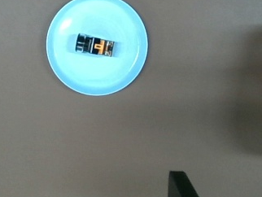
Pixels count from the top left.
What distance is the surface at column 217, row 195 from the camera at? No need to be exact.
That's 673 millimeters.
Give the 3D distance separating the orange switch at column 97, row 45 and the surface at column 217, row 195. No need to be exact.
Approximately 388 millimeters.
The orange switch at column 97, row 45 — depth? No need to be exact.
Close to 551 millimeters.
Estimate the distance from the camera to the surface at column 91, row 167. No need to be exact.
The camera is 633 millimeters from the surface at column 91, row 167.
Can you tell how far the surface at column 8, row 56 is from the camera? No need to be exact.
573 millimeters.
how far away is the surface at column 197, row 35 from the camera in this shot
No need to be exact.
Somewhere near 607 millimeters.
